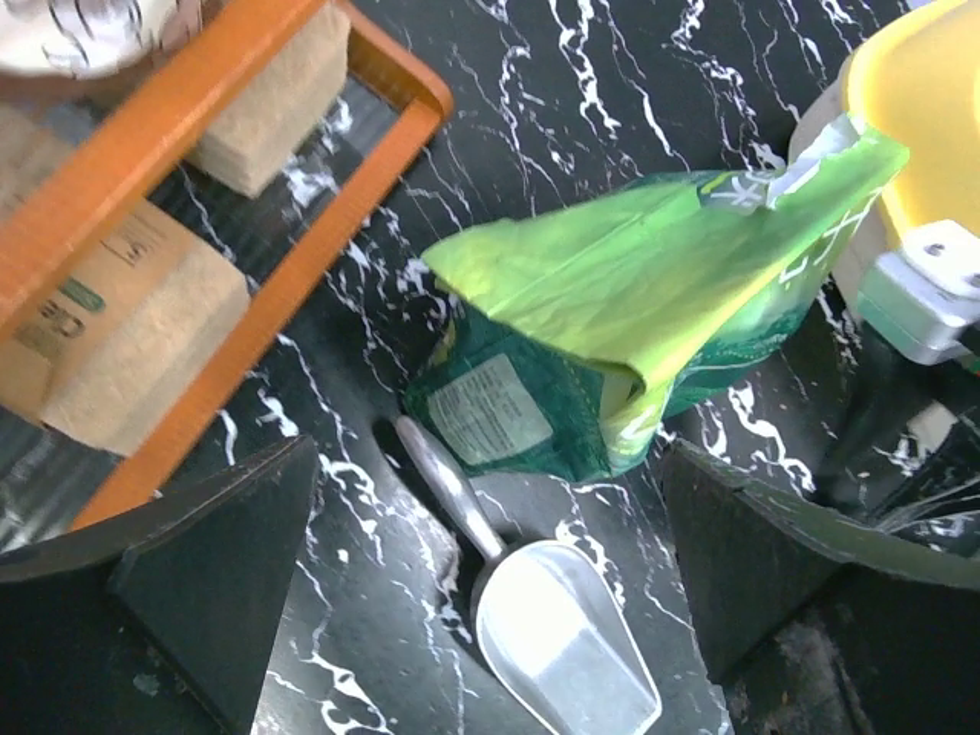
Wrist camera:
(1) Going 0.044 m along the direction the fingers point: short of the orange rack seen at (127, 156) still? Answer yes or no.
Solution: Yes.
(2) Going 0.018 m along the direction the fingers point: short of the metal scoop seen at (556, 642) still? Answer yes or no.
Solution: Yes.
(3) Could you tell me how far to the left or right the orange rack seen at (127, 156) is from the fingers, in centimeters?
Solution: 11 cm left.
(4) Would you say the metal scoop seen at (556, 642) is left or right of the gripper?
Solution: Right.
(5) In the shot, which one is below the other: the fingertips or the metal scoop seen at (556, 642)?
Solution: The metal scoop seen at (556, 642).
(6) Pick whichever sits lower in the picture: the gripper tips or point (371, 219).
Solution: The gripper tips.
